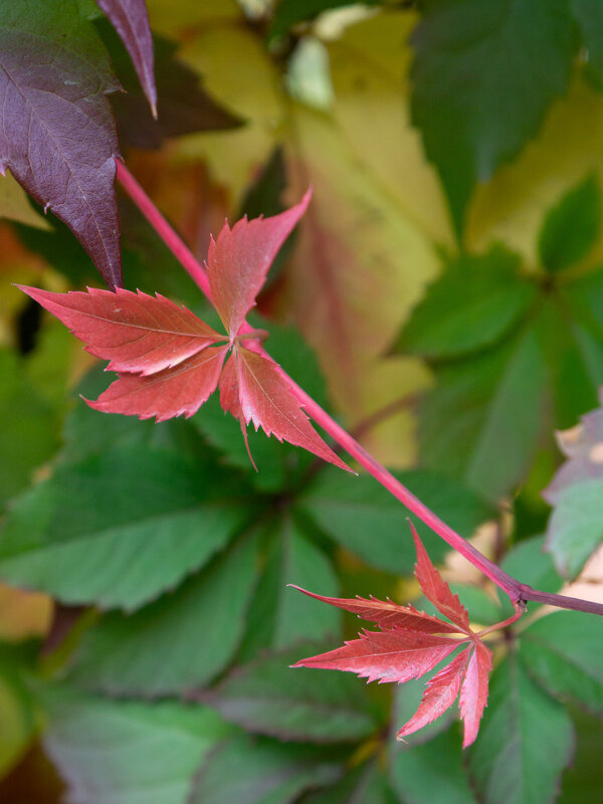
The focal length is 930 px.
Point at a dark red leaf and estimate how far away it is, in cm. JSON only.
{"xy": [130, 328], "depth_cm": 15.5}
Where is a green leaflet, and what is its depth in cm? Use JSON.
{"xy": [387, 515], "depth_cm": 24.9}
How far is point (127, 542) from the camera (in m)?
0.26
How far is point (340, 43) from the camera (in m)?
0.31
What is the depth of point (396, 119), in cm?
30.9
